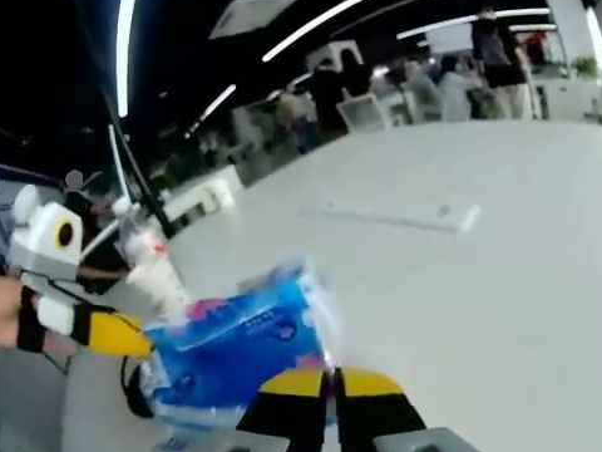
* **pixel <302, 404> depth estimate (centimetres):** 7
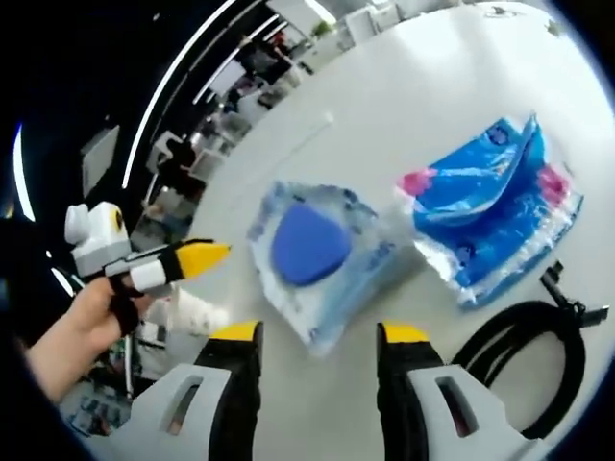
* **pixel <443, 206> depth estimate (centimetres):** 11
